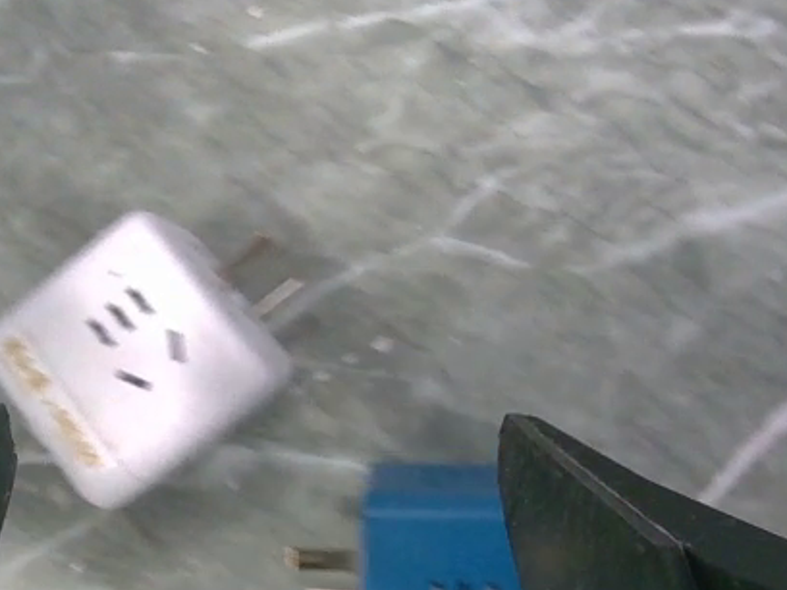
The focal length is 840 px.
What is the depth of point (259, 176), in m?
0.262
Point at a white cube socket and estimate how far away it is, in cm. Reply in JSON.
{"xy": [134, 357], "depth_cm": 20.7}
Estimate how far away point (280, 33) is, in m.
0.261
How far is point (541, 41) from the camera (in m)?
0.250
